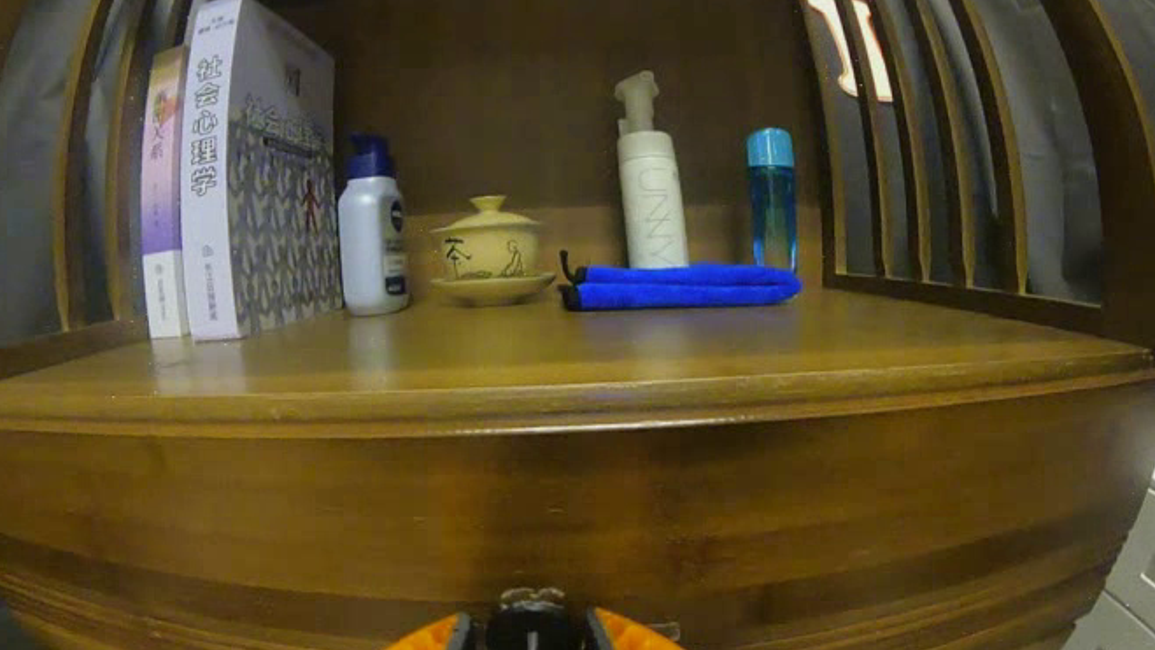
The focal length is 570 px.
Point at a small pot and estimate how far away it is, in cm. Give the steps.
Position in the image: (491, 242)
Opposite edges: (437, 246), (539, 231)
Apparent span = √((539 − 437)² + (246 − 231)²) = 103 px
Real span ≈ 6.8 cm
Depth = focal length × real span / apparent span = 570 × 6.8 / 103 = 37.6 cm
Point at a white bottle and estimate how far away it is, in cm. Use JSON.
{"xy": [647, 149], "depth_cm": 37.1}
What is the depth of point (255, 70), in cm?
27.3
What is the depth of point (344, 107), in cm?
44.6
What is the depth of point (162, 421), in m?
0.15
